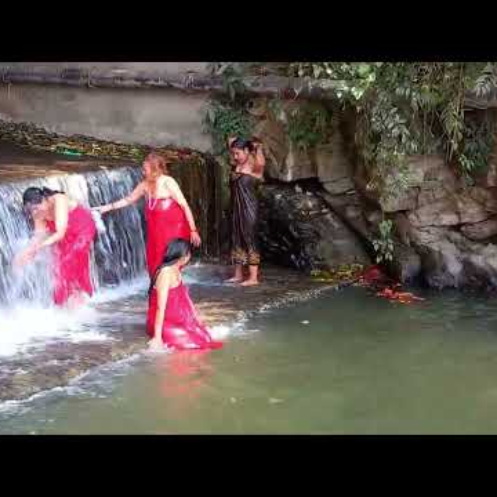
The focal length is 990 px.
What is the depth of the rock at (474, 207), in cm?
928.1
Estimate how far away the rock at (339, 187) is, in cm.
1018.0
